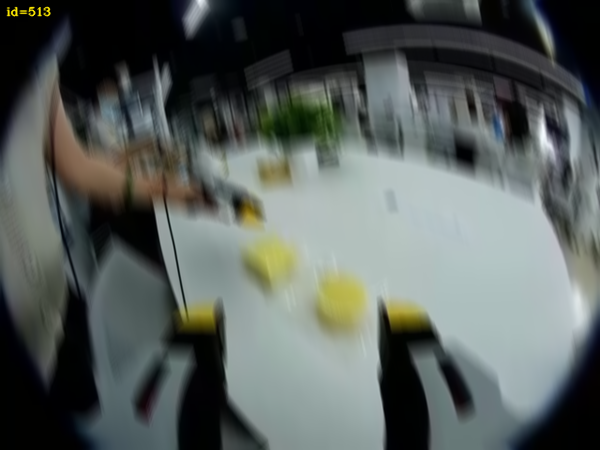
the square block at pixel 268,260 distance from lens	14.0 inches
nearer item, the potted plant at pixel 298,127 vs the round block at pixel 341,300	the round block
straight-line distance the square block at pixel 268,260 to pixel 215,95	245.0 inches
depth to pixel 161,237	21.8 inches
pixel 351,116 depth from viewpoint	189.8 inches
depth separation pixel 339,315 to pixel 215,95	171.6 inches
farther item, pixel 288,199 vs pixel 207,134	pixel 207,134
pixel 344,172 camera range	31.3 inches
